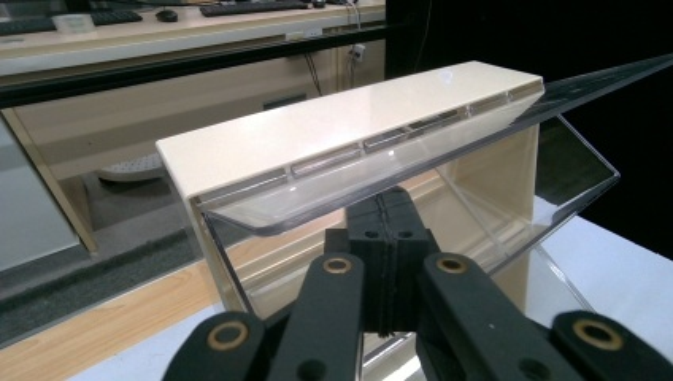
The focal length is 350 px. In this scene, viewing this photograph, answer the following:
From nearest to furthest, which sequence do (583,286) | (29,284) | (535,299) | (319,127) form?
(319,127) < (535,299) < (583,286) < (29,284)

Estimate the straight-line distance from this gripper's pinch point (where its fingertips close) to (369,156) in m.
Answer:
0.073

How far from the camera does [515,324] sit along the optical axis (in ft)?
0.179

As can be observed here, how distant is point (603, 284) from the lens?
0.408 meters

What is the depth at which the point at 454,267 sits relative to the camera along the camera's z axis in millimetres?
72

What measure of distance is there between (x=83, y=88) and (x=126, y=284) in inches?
28.02

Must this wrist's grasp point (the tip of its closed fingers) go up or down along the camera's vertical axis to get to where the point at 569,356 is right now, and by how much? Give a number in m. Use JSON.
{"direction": "down", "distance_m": 0.018}

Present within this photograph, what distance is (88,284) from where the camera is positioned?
1208 mm

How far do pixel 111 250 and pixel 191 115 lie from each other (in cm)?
61.6

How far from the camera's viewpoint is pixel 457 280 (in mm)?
67

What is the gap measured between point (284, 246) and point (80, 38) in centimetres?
120.1

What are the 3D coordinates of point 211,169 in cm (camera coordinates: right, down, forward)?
(-5.7, -1.0, 15.7)

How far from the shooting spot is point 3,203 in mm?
1089

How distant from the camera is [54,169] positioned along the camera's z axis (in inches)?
45.66

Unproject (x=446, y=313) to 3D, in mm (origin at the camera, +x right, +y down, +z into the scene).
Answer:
(19, 22, 60)

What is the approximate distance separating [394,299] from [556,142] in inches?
9.75

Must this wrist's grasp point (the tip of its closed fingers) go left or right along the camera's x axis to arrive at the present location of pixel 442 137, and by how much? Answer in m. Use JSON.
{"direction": "right", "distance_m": 0.047}

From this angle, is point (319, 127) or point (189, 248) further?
point (189, 248)

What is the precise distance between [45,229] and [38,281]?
0.634 feet

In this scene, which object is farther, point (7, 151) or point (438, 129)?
point (7, 151)

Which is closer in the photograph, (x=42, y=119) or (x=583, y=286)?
(x=583, y=286)

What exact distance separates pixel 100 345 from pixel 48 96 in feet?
2.291

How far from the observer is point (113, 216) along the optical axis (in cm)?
151.6

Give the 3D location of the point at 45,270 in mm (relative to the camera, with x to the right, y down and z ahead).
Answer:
(-1069, 293, 1252)

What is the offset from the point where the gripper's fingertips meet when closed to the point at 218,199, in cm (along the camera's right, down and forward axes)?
(-6.0, -0.4, 3.3)

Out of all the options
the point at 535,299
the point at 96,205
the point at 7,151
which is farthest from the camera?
the point at 96,205

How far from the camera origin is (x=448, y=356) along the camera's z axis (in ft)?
0.209
